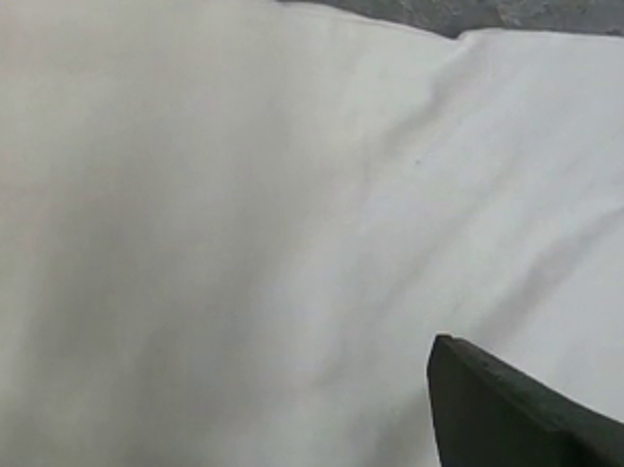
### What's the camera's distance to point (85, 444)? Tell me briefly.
0.316 m.

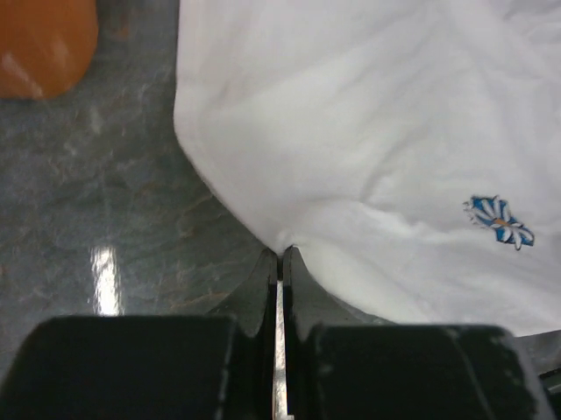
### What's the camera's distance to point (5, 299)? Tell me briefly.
0.274 m.

